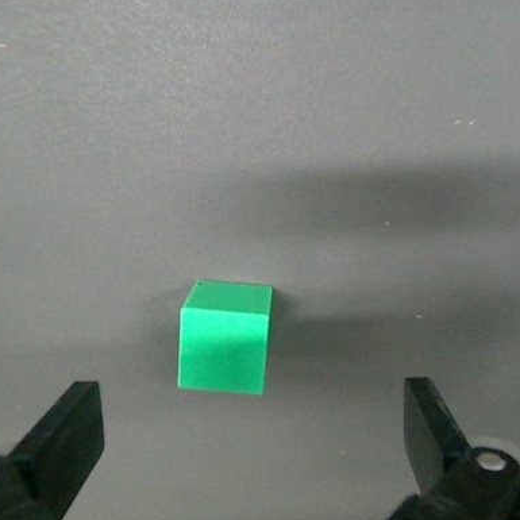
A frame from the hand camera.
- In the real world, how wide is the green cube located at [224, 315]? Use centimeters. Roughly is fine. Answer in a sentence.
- The true width of the green cube located at [224, 315] is 3 centimeters.
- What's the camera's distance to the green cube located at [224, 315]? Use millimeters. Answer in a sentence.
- From the lens, the green cube located at [224, 315] is about 205 millimeters away.
